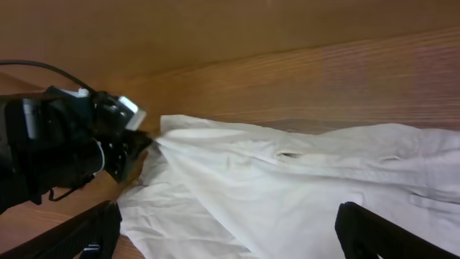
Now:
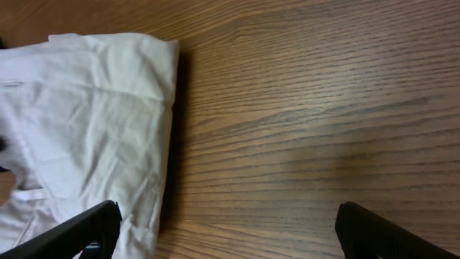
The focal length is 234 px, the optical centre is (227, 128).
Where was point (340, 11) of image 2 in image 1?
[348, 127]
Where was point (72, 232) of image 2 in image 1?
on the gripper
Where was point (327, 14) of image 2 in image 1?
[341, 127]
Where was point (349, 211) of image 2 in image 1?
on the gripper
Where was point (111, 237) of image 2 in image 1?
on the gripper
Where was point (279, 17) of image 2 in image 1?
[314, 123]
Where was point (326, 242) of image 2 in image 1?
out of view
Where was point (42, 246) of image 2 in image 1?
on the gripper
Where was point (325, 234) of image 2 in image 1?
out of view
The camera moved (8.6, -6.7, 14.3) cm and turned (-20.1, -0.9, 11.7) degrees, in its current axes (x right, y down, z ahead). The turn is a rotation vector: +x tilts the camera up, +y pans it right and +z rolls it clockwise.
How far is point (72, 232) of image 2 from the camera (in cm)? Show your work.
Match in image 1: it moves with the camera, so can't triangulate
Depth by eye ≈ 6.8 cm
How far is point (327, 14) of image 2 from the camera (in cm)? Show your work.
Match in image 1: (341, 127)
Lens distortion: small
Without the rotation = (341, 127) rotated by (20.1, 0.9, -11.7) degrees = (344, 15)
Parallax in x = 344 - 327 = 17 px
Pixels from centre = 344 - 227 = 117 px
Depth = (focal length × move right - pixels from centre × move ahead) / parallax = (234 × 8.6 - 117 × 14.3) / 17 = (2012.4 - 1673.1) / 17 = 339.3 / 17 = 20.0 cm
